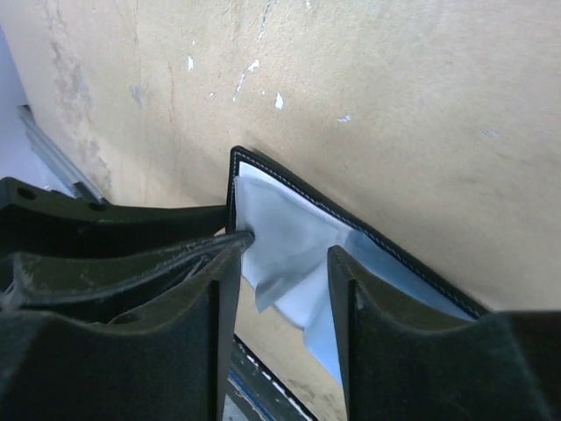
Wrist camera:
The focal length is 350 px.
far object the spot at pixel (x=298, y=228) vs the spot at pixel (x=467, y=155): the spot at pixel (x=298, y=228)
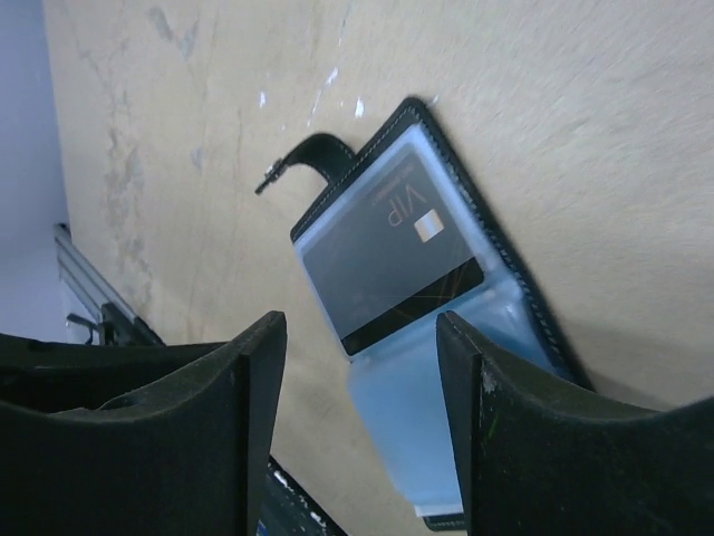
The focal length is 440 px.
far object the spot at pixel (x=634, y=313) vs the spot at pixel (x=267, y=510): the spot at pixel (x=267, y=510)
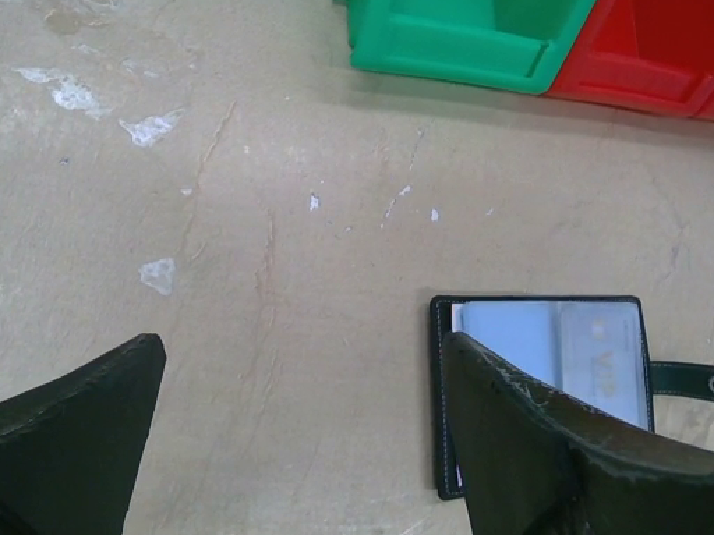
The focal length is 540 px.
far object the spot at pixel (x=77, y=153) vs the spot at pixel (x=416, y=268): the spot at pixel (x=416, y=268)
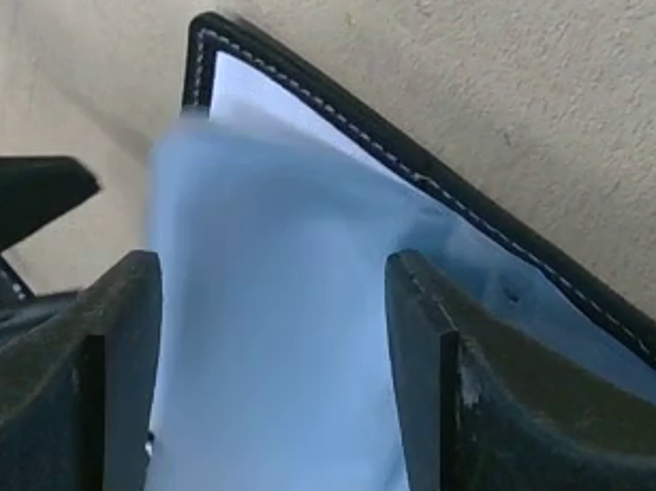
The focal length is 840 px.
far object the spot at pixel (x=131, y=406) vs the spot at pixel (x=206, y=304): the spot at pixel (x=206, y=304)
